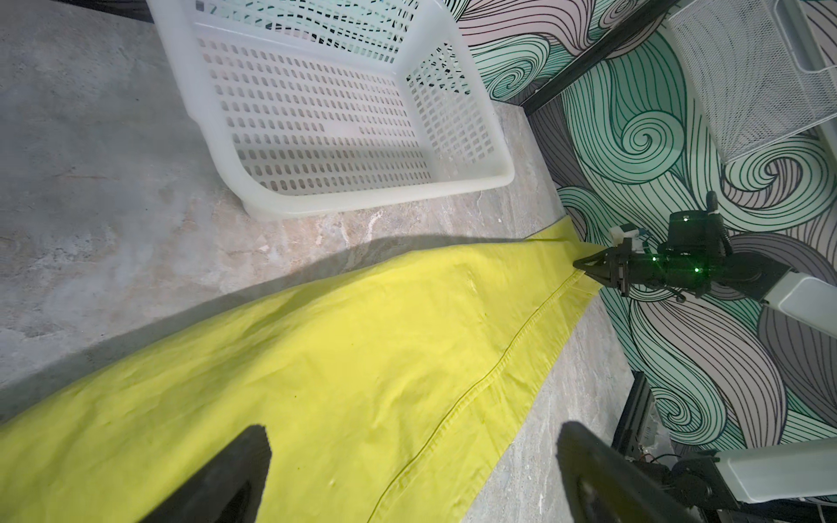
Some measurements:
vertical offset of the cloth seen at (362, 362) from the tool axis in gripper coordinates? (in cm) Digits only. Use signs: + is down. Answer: 12.4
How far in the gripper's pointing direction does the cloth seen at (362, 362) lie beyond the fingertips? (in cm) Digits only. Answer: 15.6
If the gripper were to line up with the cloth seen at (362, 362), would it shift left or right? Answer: left
